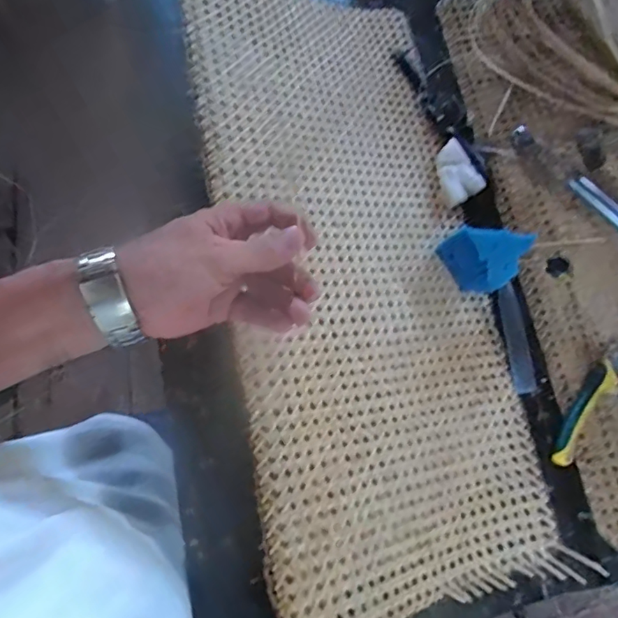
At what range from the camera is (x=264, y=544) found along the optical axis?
38.9 cm

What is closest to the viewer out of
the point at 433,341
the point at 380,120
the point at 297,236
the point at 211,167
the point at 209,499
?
the point at 297,236

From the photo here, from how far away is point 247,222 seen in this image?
361 mm

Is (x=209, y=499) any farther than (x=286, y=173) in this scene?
No

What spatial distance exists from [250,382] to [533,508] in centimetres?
32.3

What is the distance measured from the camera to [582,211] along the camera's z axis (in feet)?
1.911

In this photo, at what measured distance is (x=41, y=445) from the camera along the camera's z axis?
411 millimetres

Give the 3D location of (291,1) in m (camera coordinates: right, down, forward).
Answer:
(-0.021, -0.369, 0.606)

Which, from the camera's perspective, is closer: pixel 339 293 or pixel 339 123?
pixel 339 293

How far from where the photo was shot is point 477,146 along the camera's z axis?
2.017 feet

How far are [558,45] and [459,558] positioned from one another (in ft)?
2.041

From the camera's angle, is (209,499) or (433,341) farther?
(433,341)

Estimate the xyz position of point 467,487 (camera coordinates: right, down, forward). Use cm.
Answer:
(15.5, 17.5, 49.0)

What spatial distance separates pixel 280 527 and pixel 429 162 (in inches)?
17.32

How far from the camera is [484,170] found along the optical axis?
0.599 meters

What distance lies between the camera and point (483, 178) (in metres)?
0.591

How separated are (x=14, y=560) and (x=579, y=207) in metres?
0.623

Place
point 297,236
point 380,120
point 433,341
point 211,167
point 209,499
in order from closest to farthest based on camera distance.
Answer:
1. point 297,236
2. point 209,499
3. point 211,167
4. point 433,341
5. point 380,120

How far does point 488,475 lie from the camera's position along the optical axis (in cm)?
50.3

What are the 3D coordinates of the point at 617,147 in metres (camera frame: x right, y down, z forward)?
(0.370, -0.193, 0.603)

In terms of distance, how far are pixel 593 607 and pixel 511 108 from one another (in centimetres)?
111.5

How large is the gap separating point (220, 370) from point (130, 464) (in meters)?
0.169

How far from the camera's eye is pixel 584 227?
58.1cm
